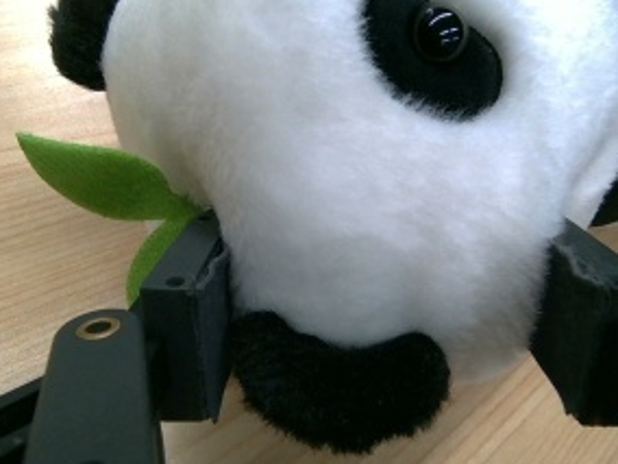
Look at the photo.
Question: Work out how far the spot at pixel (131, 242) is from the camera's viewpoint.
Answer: 149 millimeters

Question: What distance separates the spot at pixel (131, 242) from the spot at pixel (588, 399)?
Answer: 128 millimeters

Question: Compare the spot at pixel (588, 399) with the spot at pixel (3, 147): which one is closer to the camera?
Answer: The spot at pixel (588, 399)

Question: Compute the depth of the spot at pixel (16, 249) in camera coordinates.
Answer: 140 millimeters

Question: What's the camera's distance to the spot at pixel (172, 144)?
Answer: 92 millimeters

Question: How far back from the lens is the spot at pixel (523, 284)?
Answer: 81 millimeters

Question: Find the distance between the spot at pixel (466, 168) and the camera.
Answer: 86 millimeters

